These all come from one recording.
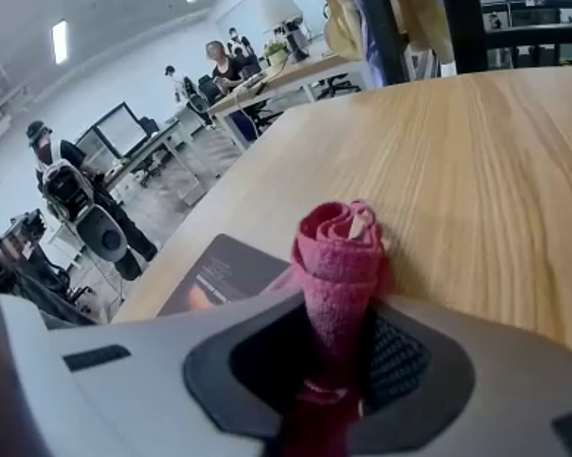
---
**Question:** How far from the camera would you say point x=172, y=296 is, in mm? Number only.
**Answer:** 213

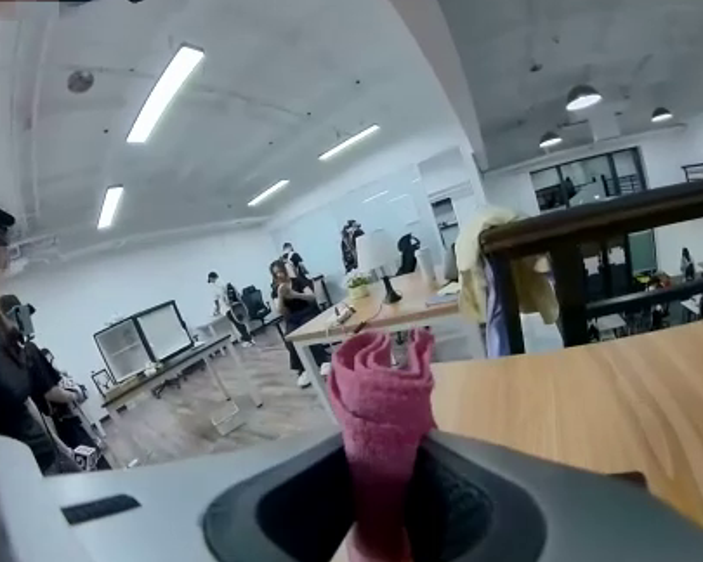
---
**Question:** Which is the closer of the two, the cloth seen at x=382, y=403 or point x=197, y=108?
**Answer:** cloth seen at x=382, y=403

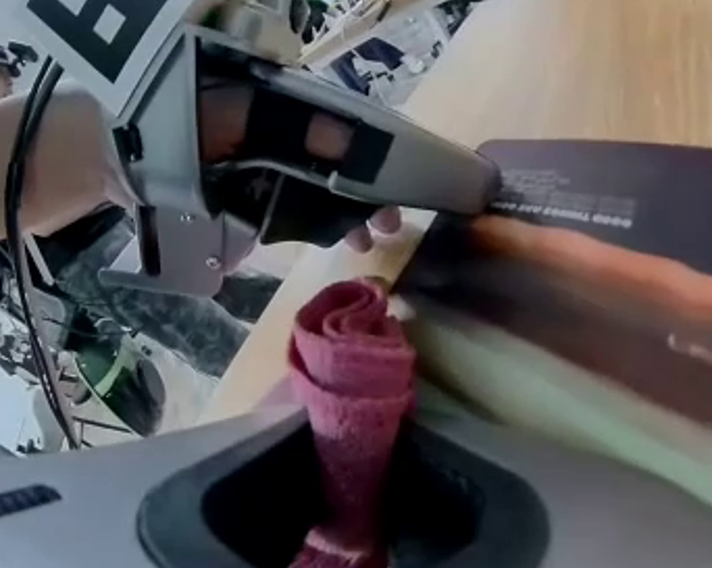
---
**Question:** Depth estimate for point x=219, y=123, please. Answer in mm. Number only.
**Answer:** 88

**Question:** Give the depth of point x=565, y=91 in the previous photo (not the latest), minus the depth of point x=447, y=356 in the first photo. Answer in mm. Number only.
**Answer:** 3206

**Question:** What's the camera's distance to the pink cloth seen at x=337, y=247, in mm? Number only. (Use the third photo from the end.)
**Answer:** 84

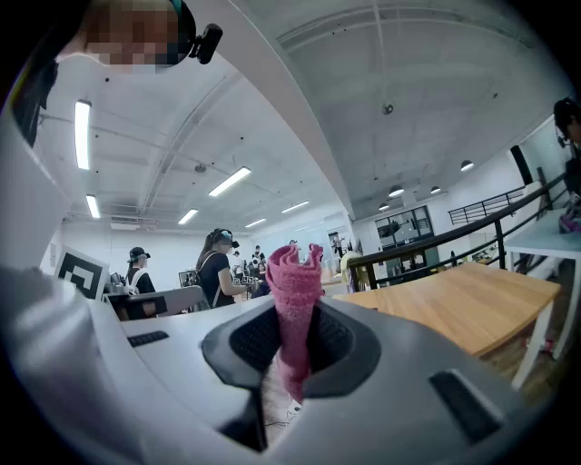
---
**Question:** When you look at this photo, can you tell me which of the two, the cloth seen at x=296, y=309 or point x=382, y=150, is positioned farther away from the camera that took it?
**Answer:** point x=382, y=150

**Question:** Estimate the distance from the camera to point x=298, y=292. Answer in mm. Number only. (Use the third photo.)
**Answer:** 203

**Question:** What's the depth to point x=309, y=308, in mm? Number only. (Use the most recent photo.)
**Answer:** 80

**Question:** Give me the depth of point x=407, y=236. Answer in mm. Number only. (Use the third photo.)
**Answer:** 165

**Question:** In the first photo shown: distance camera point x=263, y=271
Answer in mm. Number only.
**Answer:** 171

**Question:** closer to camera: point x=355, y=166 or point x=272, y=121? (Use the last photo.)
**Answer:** point x=272, y=121

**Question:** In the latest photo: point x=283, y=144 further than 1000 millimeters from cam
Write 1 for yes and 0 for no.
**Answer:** 1

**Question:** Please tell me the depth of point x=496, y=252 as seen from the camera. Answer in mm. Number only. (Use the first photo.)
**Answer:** 85

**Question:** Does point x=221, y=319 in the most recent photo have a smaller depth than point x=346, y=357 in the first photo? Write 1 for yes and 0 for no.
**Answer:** 1

